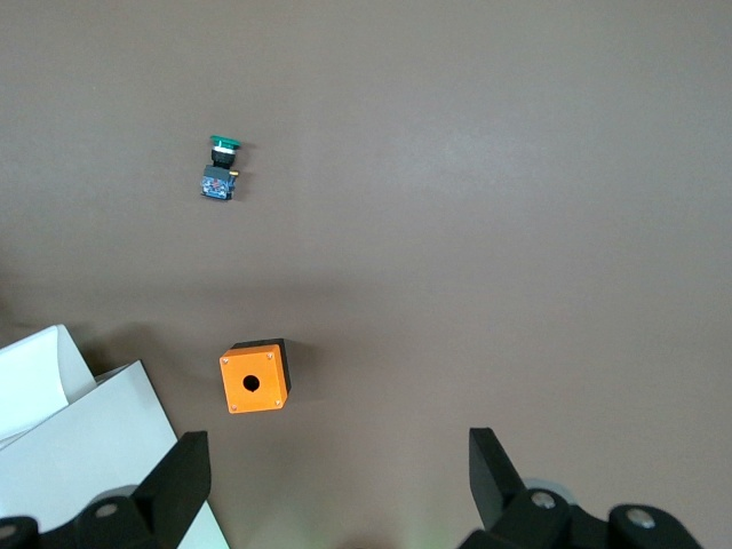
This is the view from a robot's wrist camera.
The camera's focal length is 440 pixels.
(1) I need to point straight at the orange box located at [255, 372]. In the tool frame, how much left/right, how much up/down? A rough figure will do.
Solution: 130 mm to the left and 110 mm down
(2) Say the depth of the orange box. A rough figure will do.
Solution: 567 mm
